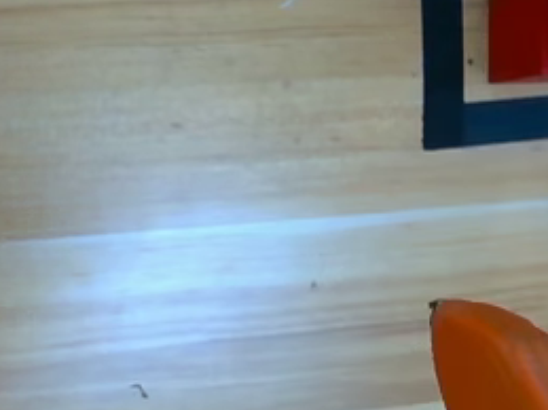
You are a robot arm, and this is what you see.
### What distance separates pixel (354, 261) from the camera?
38.7 cm

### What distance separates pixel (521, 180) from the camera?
41.2 cm

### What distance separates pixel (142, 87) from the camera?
35.4 cm

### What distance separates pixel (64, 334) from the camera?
34.6 cm

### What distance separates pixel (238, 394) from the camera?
37.2 cm

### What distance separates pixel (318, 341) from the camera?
38.3 cm

